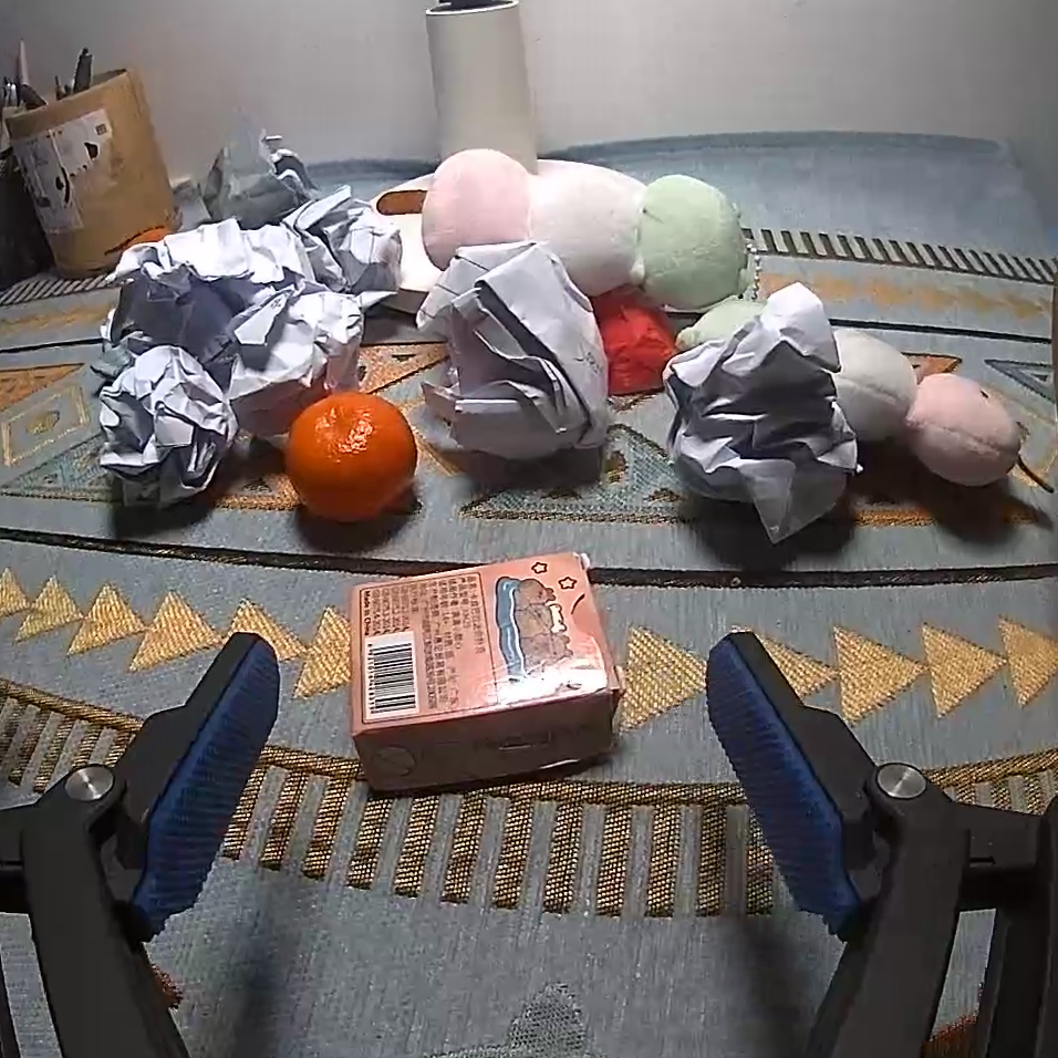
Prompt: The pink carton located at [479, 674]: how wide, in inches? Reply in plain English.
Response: Just about 2.2 in.

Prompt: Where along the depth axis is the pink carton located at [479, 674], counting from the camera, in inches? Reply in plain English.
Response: It's about 5.5 in away.

